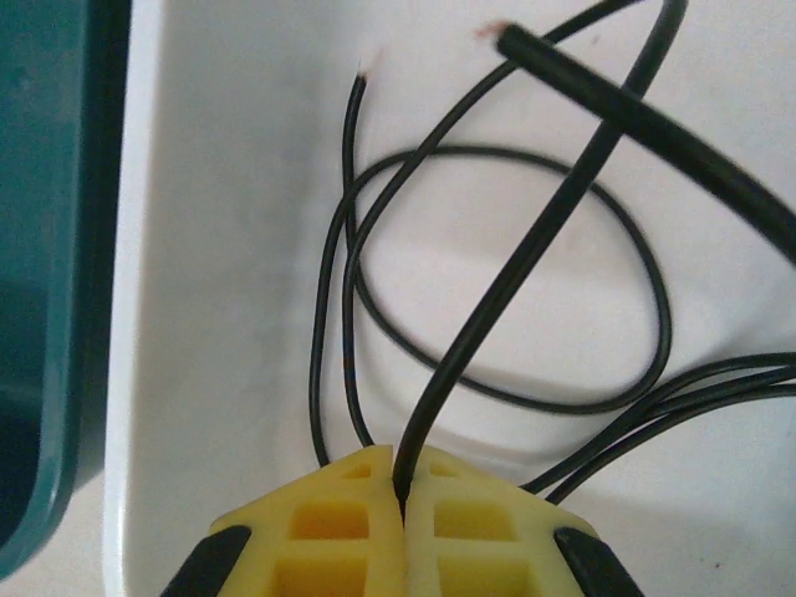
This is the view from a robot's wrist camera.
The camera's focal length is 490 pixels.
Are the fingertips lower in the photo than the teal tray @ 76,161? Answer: yes
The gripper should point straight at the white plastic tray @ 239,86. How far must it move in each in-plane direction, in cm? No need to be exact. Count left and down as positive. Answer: [3, -7]
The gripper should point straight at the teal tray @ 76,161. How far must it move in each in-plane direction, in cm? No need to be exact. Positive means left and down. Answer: [5, -6]
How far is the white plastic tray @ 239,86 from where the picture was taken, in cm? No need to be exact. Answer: 10
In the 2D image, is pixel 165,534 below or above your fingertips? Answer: below
